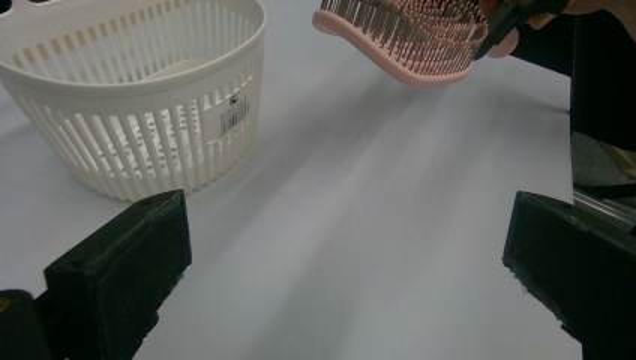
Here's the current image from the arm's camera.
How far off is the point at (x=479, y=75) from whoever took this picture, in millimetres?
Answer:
approximately 437mm
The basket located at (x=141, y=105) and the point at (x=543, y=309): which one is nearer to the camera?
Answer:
the basket located at (x=141, y=105)
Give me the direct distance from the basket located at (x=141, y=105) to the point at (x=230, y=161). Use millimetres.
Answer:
approximately 93mm
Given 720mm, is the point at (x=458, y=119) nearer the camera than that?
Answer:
yes
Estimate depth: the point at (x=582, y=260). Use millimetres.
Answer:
approximately 68mm
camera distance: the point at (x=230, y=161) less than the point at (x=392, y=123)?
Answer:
yes
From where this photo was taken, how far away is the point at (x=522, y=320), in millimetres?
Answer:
approximately 218mm
